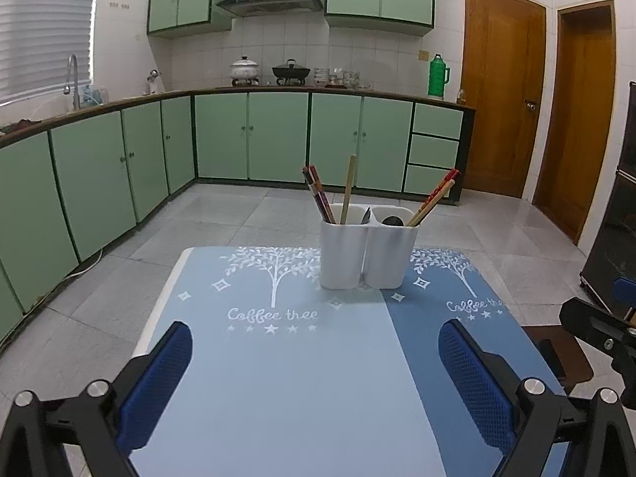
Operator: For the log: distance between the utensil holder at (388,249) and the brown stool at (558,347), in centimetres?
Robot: They're about 74.6 cm apart.
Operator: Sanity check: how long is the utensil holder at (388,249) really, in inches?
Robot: Looks like 5.4 in.
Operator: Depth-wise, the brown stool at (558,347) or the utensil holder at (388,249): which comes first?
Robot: The utensil holder is the nearer one.
